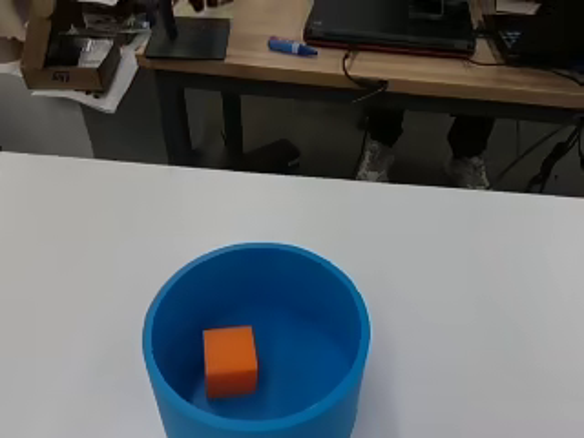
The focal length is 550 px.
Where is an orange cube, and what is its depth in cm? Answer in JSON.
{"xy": [229, 360], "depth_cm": 45.5}
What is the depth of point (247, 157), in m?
2.076
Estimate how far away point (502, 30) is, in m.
1.233
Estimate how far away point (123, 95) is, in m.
1.501
